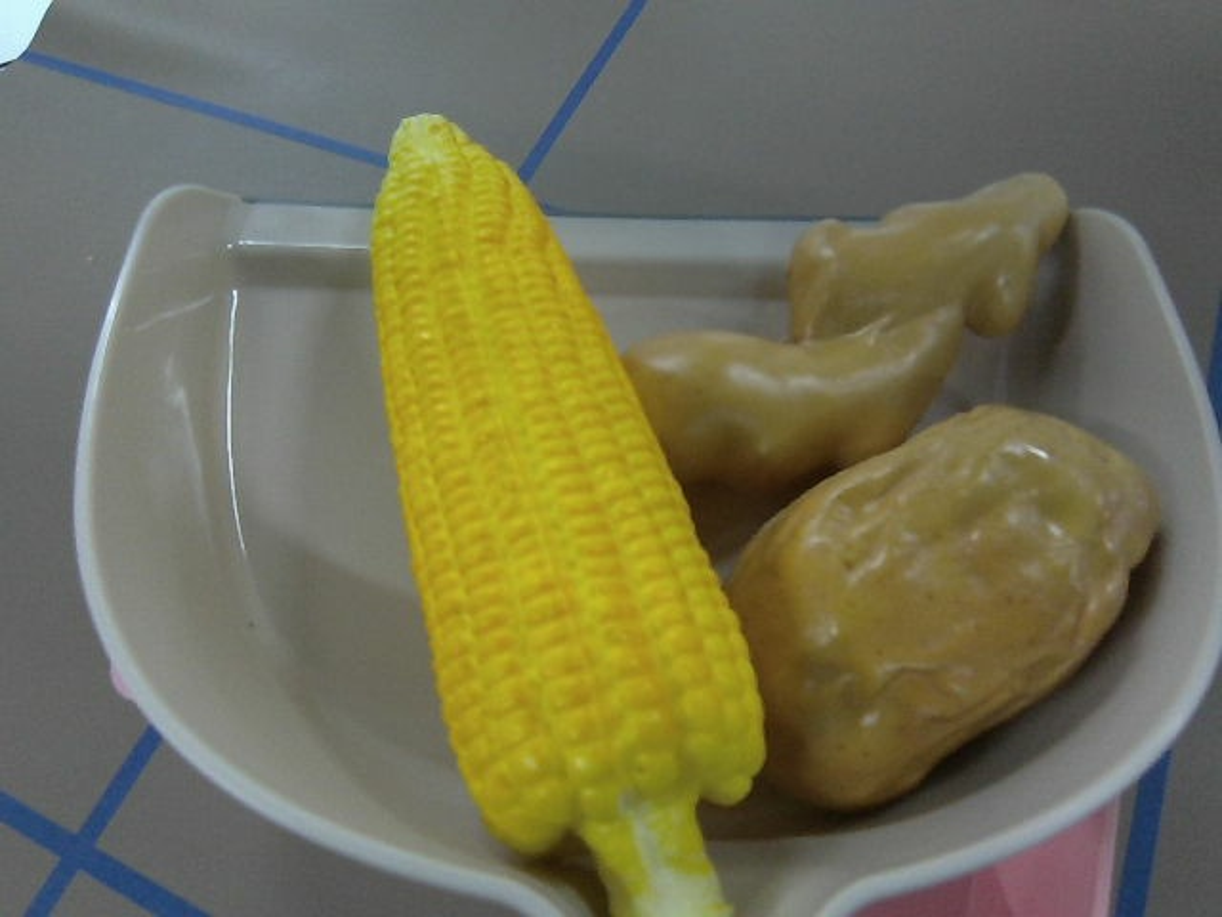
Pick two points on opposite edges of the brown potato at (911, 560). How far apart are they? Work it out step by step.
Real span ~ 5.3 cm
Edges: (848, 470), (1017, 711)
Span in the image = sqrt((1017 - 848)**2 + (711 - 470)**2) = 294 px
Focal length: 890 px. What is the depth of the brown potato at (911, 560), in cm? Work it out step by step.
Depth = focal length * real span / span in the image = 890 * 5.3 / 294 = 16.0 cm
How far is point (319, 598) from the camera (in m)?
0.21
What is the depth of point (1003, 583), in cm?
15.9
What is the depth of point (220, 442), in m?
0.22
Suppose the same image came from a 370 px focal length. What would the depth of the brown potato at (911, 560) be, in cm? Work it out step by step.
Depth = focal length * real span / span in the image = 370 * 5.3 / 294 = 6.7 cm
